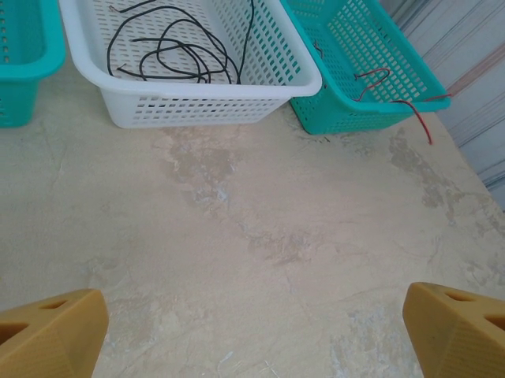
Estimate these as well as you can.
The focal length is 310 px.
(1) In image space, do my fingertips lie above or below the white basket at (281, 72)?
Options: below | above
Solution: below
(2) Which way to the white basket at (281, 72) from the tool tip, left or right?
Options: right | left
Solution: right
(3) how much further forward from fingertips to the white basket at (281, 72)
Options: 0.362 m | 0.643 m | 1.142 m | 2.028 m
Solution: 0.362 m
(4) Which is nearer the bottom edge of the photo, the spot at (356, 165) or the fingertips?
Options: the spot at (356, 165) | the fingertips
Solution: the fingertips
